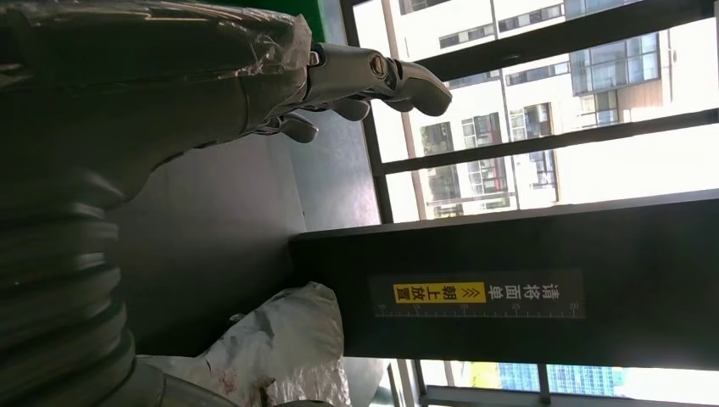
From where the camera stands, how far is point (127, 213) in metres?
0.25
